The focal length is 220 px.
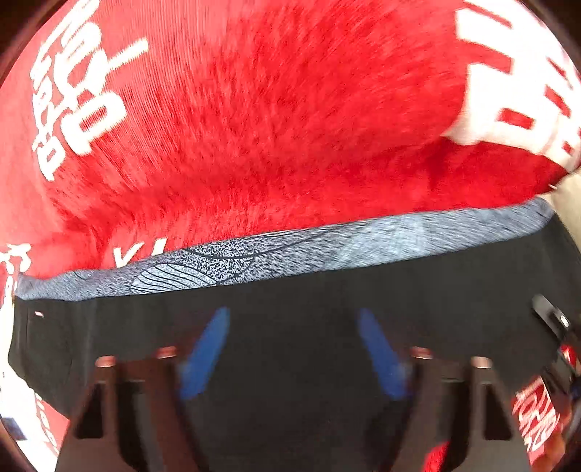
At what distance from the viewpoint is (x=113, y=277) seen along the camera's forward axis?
0.175 m

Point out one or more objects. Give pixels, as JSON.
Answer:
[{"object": "red blanket", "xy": [272, 127]}, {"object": "pants", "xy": [309, 326]}]

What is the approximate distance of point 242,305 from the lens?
0.533ft

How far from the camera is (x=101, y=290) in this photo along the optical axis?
17.3 cm

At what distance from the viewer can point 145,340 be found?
6.11 inches

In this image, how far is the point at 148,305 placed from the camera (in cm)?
16.6

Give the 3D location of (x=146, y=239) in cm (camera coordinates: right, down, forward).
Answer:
(-16.3, -0.8, 21.4)

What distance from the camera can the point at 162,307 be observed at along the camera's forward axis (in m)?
0.165

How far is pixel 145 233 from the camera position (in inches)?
8.46

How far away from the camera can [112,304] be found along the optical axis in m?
0.168
